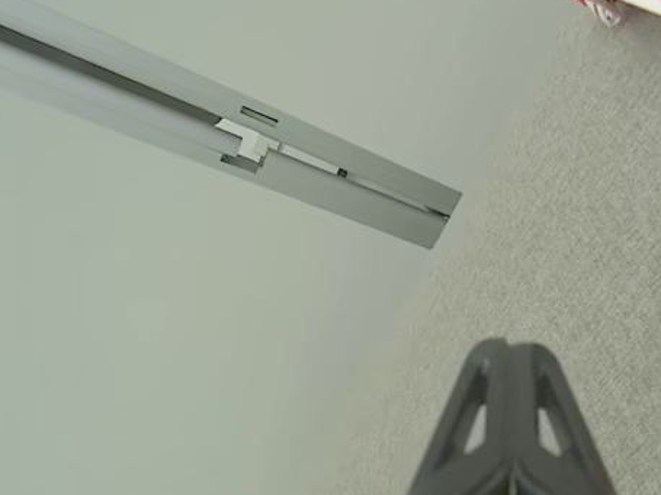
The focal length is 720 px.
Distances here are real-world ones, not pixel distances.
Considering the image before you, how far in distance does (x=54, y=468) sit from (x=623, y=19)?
2.685ft

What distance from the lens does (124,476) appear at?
91.5cm

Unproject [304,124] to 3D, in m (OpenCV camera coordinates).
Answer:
(-0.024, -0.122, 0.754)

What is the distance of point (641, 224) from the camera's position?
0.758 ft

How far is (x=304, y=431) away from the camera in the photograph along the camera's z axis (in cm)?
92.7

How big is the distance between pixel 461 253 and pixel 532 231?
3.24 inches

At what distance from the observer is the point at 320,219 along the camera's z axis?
2.627ft

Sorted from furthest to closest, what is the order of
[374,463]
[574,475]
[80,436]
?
[80,436] → [374,463] → [574,475]

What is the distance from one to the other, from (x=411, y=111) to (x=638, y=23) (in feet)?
1.515

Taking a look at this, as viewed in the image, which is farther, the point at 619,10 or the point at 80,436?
the point at 80,436

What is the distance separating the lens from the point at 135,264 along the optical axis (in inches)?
32.21

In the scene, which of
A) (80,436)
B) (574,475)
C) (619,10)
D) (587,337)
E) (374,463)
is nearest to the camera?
(574,475)

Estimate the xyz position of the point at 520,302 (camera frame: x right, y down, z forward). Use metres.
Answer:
(0.079, 0.023, 0.294)

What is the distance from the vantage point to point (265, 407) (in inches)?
35.92

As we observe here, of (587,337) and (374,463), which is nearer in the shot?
(587,337)

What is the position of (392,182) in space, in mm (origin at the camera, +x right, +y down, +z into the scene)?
(67, -69, 780)

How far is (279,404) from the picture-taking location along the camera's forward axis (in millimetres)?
911

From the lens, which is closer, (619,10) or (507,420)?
(507,420)

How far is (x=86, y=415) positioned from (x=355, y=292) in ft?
1.082

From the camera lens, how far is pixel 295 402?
2.990 feet

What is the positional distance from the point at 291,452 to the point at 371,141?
0.425 m

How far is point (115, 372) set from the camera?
86.4 centimetres

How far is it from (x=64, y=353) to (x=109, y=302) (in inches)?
2.76
